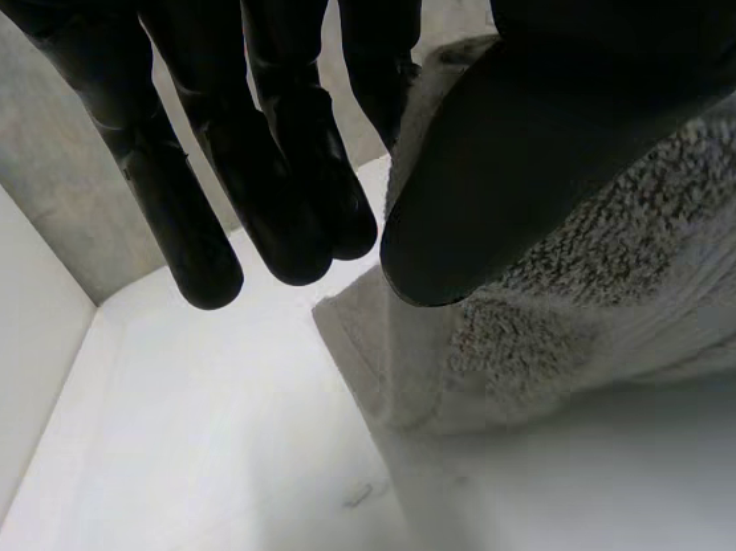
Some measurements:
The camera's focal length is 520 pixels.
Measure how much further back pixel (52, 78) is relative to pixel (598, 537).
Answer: It's 44.8 cm deeper.
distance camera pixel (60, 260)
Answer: It's 71.9 cm away.
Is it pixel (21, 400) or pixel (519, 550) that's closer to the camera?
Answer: That's pixel (519, 550).
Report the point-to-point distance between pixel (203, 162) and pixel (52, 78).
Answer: It's about 20.3 cm.
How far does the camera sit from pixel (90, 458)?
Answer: About 39.2 cm from the camera.
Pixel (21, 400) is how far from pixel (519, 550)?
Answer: Around 45.8 cm.
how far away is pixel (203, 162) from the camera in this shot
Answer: It's 72.2 cm away.
